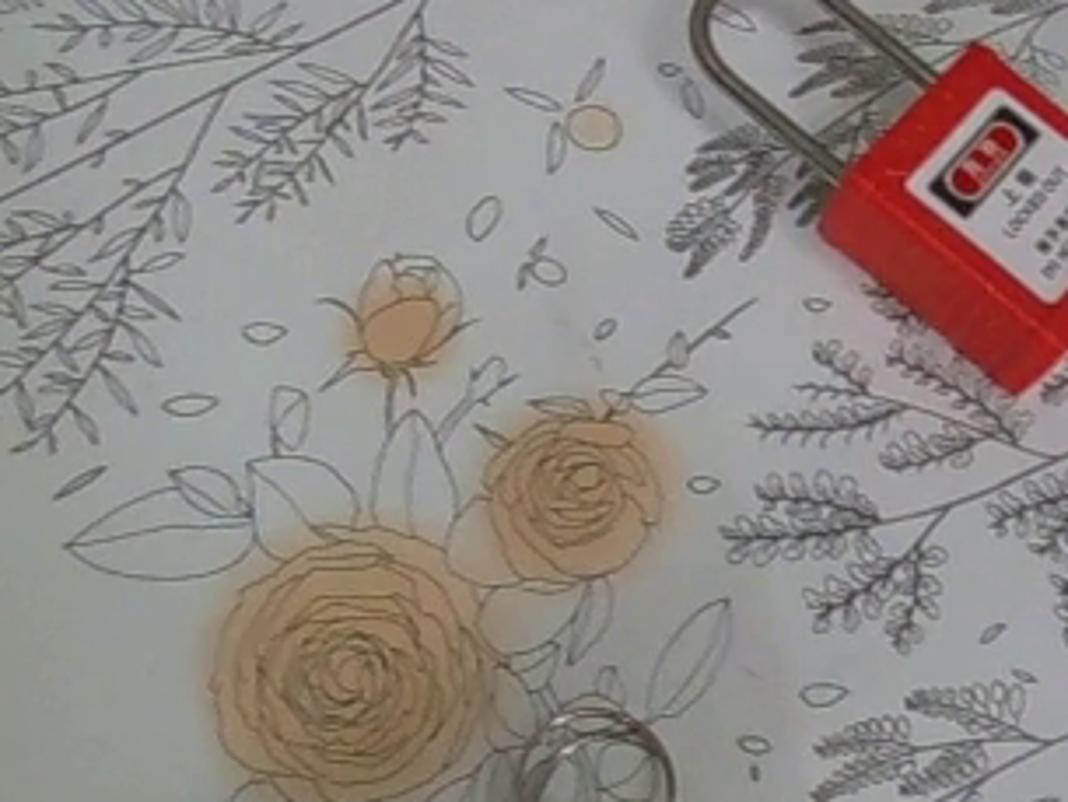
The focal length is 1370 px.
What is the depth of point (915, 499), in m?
0.22
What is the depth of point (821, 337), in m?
0.23
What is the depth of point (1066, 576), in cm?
21.9
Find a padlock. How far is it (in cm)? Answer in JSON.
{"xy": [989, 208], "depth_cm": 21.8}
